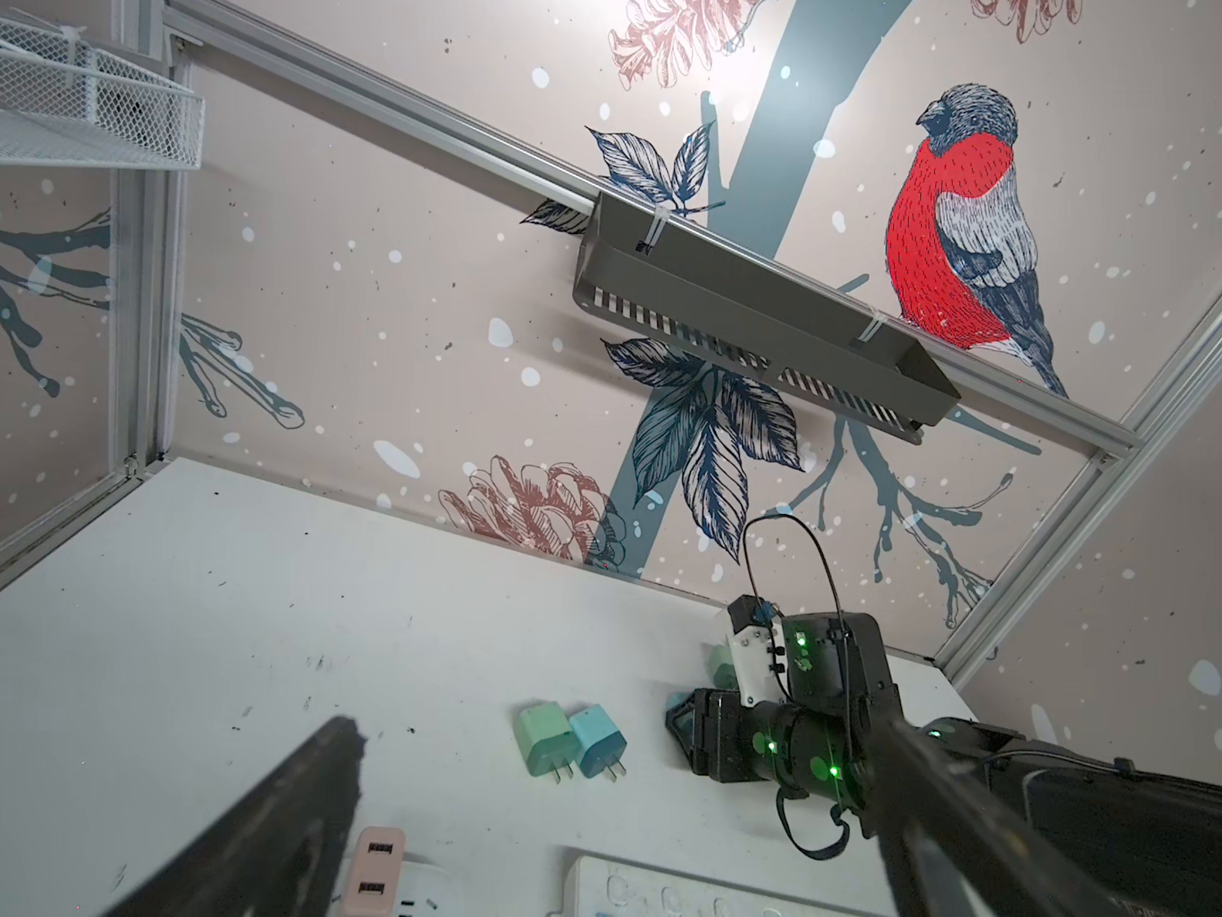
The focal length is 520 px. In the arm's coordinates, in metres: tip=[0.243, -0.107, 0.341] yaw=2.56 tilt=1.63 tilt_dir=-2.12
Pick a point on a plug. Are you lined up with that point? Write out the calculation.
Plug: at (601, 741)
Spot straight below the gripper: below the picture
Offset right in the picture ~ 0.119 m
Offset up in the picture ~ 0.261 m
Picture right, in the arm's axes = (cos(yaw), sin(yaw)) = (cos(2.56), sin(2.56)) = (-0.836, 0.549)
Picture up, in the arm's axes = (-sin(yaw), cos(yaw)) = (-0.549, -0.836)
Move = offset right * picture right + offset up * picture up = 0.119 * (-0.836, 0.549) + 0.261 * (-0.549, -0.836) = (-0.243, -0.153) m
Target = tip + move = (0.243, -0.107) + (-0.243, -0.153) = (0.000, -0.260) m
Distance to move = sqrt((-0.243)**2 + (-0.153)**2) = 0.287 m
Lined up (within 0.02 m)? 0.287 >= 0.02, so no
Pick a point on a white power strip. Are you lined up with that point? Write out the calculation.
White power strip: at (606, 889)
Spot straight below the gripper: below the picture
Offset right in the picture ~ 0.124 m
Offset up in the picture ~ 0.153 m
Picture right, in the arm's axes = (cos(yaw), sin(yaw)) = (cos(2.56), sin(2.56)) = (-0.836, 0.549)
Picture up, in the arm's axes = (-sin(yaw), cos(yaw)) = (-0.549, -0.836)
Move = offset right * picture right + offset up * picture up = 0.124 * (-0.836, 0.549) + 0.153 * (-0.549, -0.836) = (-0.188, -0.060) m
Target = tip + move = (0.243, -0.107) + (-0.188, -0.060) = (0.055, -0.167) m
Distance to move = sqrt((-0.188)**2 + (-0.060)**2) = 0.197 m
Lined up (within 0.02 m)? 0.197 >= 0.02, so no
